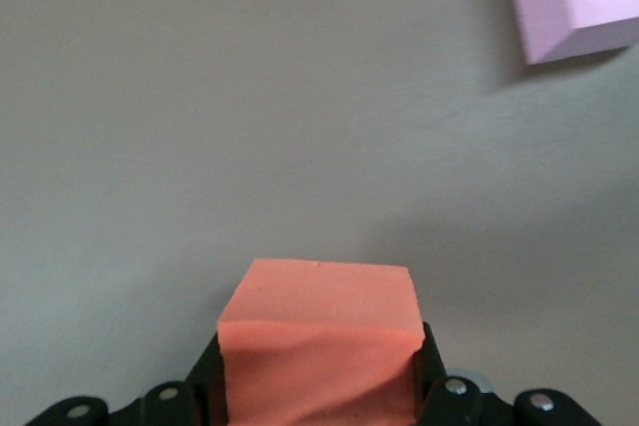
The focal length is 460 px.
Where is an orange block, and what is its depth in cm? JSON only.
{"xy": [319, 338], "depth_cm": 13.4}
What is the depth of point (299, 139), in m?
0.273
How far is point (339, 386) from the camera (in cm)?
13.4
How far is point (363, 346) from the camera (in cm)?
13.4
